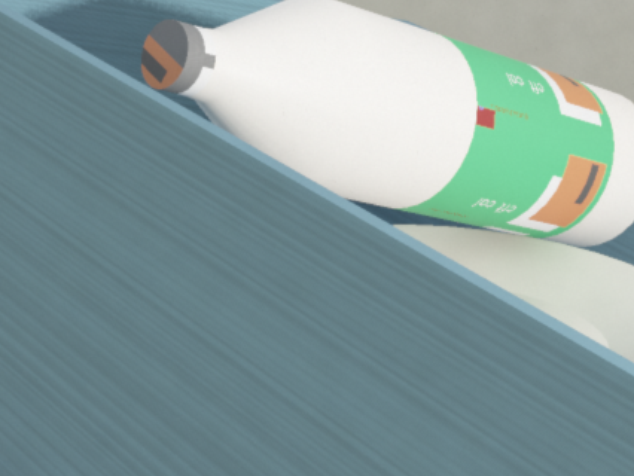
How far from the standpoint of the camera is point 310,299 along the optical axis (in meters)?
0.552

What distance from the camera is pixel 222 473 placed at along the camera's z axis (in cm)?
58.2

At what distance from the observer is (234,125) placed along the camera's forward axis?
0.714 m

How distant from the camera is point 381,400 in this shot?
1.730 ft

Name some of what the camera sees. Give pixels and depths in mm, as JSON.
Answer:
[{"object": "bottle", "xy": [415, 119], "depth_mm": 741}]

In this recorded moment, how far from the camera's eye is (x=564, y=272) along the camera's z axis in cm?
84.2

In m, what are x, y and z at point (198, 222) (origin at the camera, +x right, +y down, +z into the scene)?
(-0.043, -0.006, 0.595)

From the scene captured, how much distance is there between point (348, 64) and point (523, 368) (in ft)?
0.847

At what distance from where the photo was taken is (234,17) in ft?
3.140

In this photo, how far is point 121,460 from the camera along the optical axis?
0.624 meters

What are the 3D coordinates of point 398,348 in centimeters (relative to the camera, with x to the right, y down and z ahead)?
(2.6, 3.5, 52.3)

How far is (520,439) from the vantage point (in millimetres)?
487
